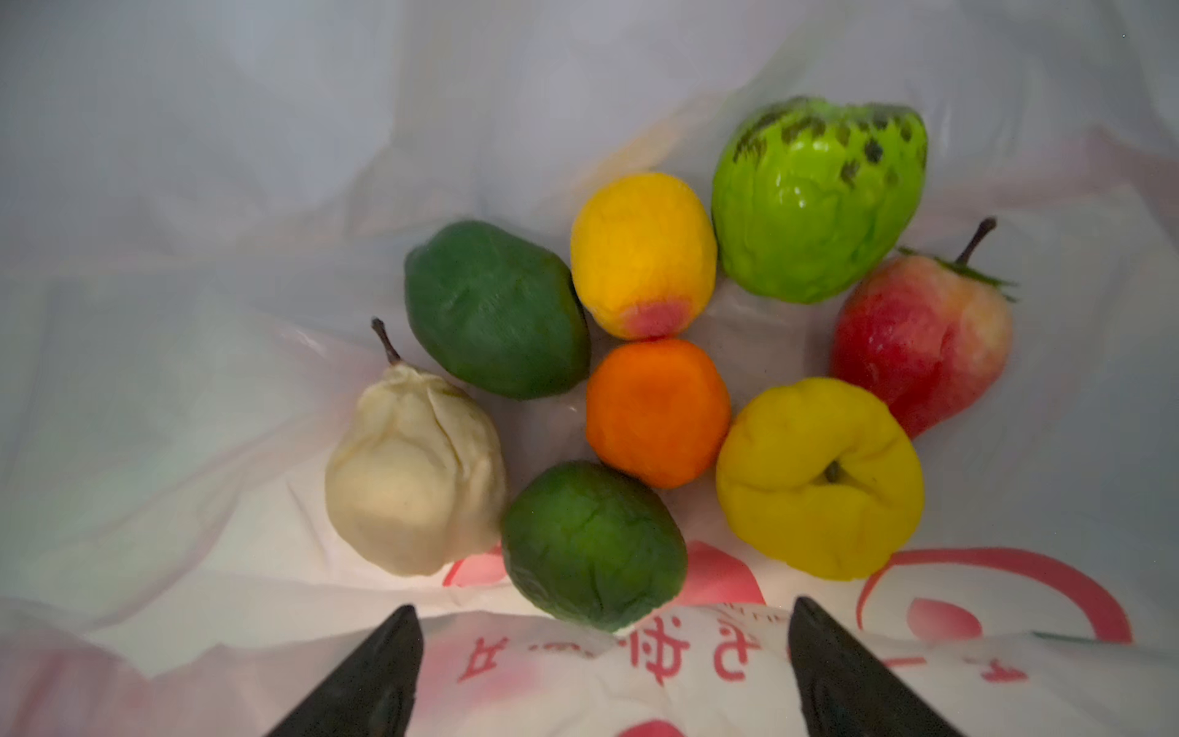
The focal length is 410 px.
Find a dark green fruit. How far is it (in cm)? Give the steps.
Position in the image: (595, 551)
Opposite edges: (519, 590), (662, 502)
Apparent span = sqrt((662 - 519)^2 + (590 - 502)^2) = 168 px
Real span ≈ 6.7 cm
Depth = focal length * real span / apparent span = 410 * 6.7 / 168 = 16.4 cm
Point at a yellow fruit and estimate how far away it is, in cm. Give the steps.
Position in the image: (645, 241)
Opposite edges: (571, 264), (716, 247)
Apparent span = sqrt((716 - 571)^2 + (264 - 247)^2) = 146 px
Real span ≈ 5.9 cm
Depth = focal length * real span / apparent span = 410 * 5.9 / 146 = 16.6 cm
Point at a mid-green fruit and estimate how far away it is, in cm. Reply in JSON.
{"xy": [820, 170], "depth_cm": 14.2}
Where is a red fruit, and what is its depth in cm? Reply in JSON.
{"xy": [923, 331], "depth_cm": 15.7}
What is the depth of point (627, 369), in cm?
16.9
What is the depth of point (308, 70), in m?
0.261
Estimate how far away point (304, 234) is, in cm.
24.9
